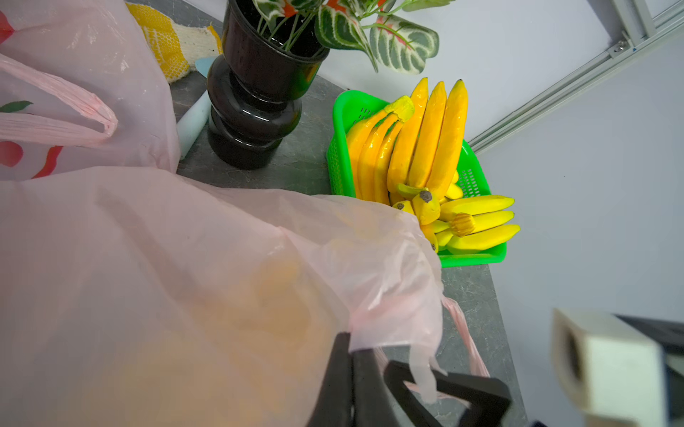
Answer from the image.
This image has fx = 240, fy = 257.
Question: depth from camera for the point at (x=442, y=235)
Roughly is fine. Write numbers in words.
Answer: thirty-nine centimetres

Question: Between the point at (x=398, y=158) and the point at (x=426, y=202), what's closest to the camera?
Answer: the point at (x=426, y=202)

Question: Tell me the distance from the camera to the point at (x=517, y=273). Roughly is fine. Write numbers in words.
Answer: sixty centimetres

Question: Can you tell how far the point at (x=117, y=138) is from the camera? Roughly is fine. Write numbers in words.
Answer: twenty-four centimetres

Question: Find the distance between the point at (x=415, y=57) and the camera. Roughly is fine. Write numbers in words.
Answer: twenty-two centimetres

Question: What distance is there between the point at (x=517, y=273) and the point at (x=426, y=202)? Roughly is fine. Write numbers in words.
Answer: fifty centimetres

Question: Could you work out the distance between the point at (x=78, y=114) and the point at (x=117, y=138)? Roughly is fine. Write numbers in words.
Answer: four centimetres

